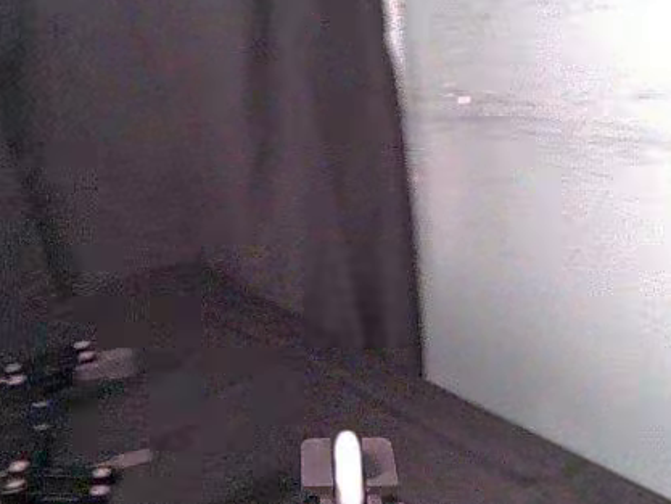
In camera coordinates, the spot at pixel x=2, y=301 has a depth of 77.7 cm.
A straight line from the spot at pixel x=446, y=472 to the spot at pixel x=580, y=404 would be 45.1 cm long.
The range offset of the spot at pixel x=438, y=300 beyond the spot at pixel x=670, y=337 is 25.5 cm.
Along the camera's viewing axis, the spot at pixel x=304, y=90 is 84.6 cm out.
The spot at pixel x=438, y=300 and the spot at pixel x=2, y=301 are 60.1 cm apart.
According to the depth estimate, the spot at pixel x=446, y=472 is 44.8 cm from the camera.
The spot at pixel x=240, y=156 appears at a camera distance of 85.9 cm.
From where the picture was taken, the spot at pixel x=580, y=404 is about 83.1 cm away.
